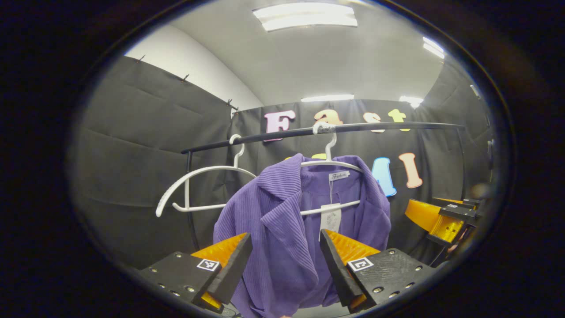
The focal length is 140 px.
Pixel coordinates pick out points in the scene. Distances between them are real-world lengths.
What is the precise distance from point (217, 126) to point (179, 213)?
2.919 ft

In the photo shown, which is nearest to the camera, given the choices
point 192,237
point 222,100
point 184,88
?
point 192,237

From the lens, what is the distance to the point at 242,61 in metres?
1.66

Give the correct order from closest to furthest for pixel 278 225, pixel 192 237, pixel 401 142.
pixel 278 225, pixel 192 237, pixel 401 142

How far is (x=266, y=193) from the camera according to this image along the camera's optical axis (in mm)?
205

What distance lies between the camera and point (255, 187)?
0.661 ft

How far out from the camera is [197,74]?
3.747 feet

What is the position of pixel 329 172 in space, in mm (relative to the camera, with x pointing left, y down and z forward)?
(-94, 28, 269)

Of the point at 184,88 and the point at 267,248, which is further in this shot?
the point at 184,88

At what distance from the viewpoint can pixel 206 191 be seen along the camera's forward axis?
93.9cm

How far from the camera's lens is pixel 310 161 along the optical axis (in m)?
0.25

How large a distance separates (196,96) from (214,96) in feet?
0.77

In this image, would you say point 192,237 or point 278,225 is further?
point 192,237

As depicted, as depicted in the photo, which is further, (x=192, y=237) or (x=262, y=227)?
(x=192, y=237)

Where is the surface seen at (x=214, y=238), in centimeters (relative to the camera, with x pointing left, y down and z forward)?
(10.6, 13.8, 17.1)

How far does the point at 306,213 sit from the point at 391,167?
0.79 metres

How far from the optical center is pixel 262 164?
42.18 inches

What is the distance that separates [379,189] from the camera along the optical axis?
25.9cm

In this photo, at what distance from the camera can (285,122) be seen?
116.3 cm

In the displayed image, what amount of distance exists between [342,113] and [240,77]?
6.780 feet

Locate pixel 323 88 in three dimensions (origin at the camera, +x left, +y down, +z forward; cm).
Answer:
(-83.4, -162.9, 238.9)

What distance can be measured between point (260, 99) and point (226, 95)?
51.66 inches

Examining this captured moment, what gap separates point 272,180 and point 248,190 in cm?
3.9
